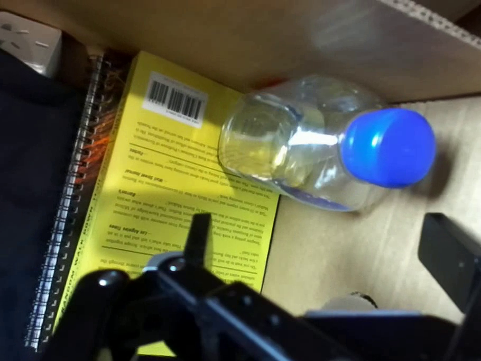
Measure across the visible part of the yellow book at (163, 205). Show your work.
Real size ≈ 14.0 cm
Opposite edges: (95, 185), (269, 238)
Size in the image = √((269 − 95)² + (238 − 185)²) = 182 px
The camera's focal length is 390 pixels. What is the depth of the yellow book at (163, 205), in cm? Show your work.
Distance = focal length × real size ÷ size in the image = 390 × 14.0 ÷ 182 = 30.0 cm
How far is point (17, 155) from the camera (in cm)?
28.8
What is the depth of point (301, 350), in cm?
7.5
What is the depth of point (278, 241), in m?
0.311
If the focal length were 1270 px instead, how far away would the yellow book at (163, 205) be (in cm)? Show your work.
Distance = focal length × real size ÷ size in the image = 1270 × 14.0 ÷ 182 = 97.7 cm
